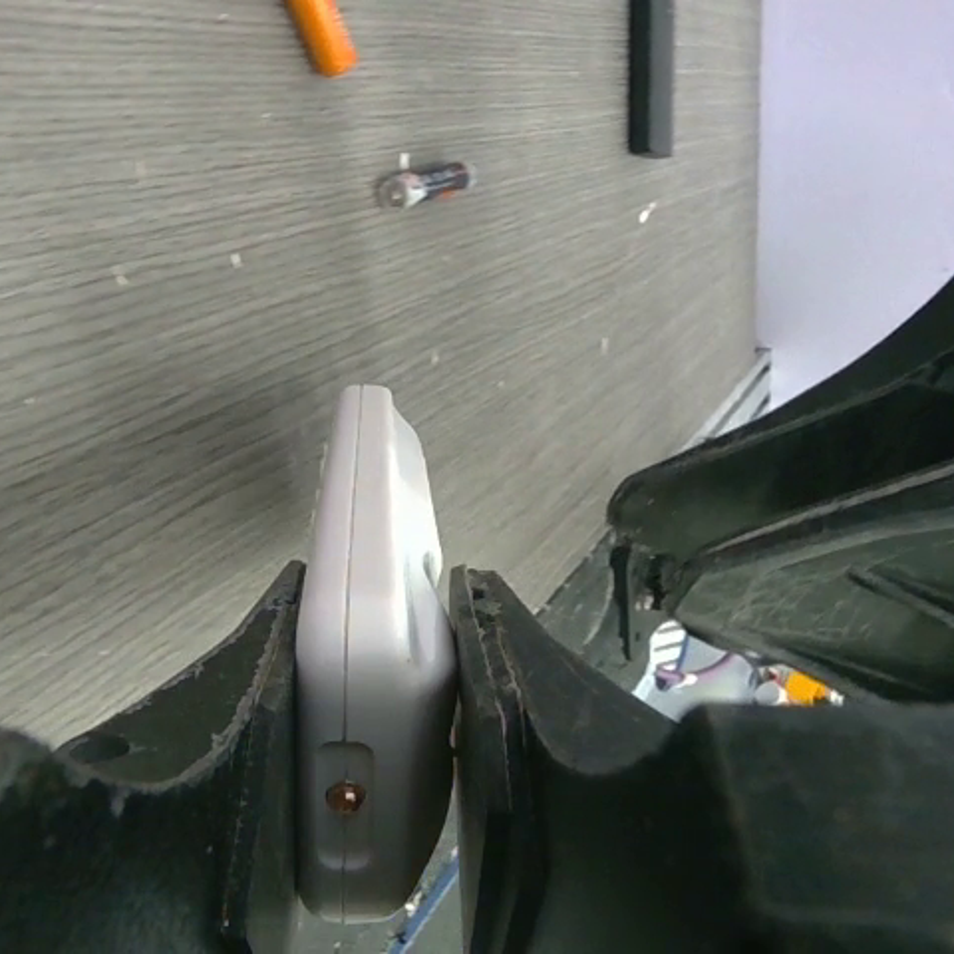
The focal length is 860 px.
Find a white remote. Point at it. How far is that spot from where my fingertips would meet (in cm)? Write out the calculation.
Where the fingertips would meet: pixel (392, 585), depth ≈ 14.9 cm
White remote: pixel (372, 635), depth ≈ 10.3 cm
Forward = object depth − fingertip depth = 10.3 − 14.9 = -4.6 cm
Right of the fingertips ≈ -0.1 cm
Down from the fingertips ≈ 0.0 cm
Distance = √(forward² + right² + down²) = √((-4.6)² + (-0.1)² + 0.0²) = 4.6 cm
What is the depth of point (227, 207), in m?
0.200
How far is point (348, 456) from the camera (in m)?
0.158
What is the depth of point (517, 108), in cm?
31.9
